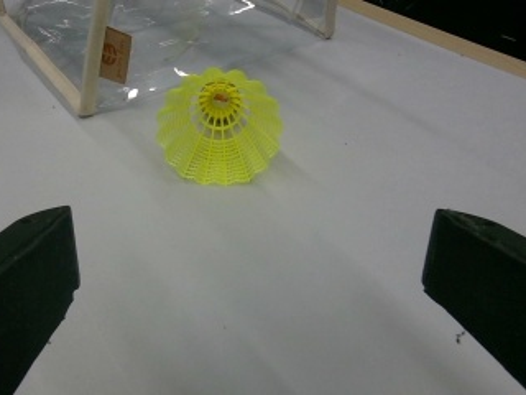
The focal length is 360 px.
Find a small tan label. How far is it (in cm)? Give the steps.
Location: (117, 40)
Endpoints: (112, 80), (119, 31)
Size in pixels = sqrt((119 - 112)^2 + (80 - 31)^2) = 49 px
Physical size: about 3.0 cm
Distance from the camera = focal length * physical size / size in pixels = 360 * 3.0 / 49 = 22.0 cm
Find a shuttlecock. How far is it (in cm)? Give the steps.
Location: (211, 124)
Endpoints: (160, 125), (281, 125)
Size in pixels = 281 - 160 = 121 px
Physical size: about 6.4 cm
Distance from the camera = focal length * physical size / size in pixels = 360 * 6.4 / 121 = 19.0 cm
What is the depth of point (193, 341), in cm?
14.3
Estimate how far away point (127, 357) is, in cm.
13.8
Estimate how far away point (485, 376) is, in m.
0.138
